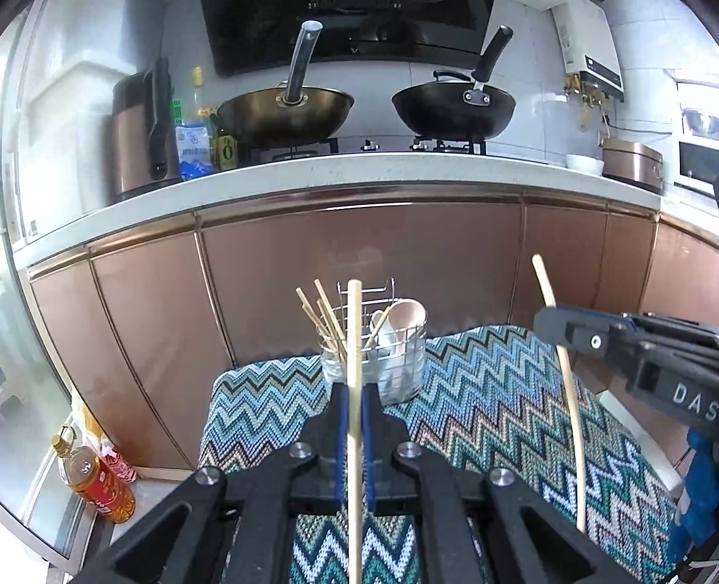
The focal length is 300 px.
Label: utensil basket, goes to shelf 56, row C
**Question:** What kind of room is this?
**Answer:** A kitchen

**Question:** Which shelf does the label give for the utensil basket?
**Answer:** The label gives shelf 56 for the utensil basket.

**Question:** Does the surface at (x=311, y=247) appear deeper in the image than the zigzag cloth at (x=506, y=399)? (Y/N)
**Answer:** Y

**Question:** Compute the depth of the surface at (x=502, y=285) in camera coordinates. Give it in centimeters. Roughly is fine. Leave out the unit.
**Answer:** 54

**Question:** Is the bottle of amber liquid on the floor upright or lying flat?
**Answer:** Upright, leaning slightly

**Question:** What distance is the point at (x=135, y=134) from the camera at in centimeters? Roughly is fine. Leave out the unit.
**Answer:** 37

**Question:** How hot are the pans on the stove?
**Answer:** The photo can't show how hot the pans are.

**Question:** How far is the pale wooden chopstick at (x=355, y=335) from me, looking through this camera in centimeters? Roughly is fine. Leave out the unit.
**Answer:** 13

